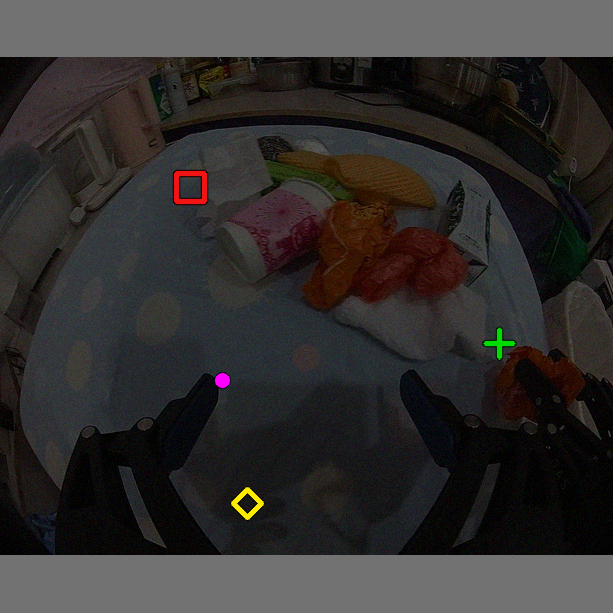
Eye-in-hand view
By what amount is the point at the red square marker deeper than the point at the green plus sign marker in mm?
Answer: Estimated 102mm.
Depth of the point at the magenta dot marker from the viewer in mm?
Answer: It's roughly 151mm from the lens.
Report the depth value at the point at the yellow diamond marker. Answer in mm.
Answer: Depth: 110mm.
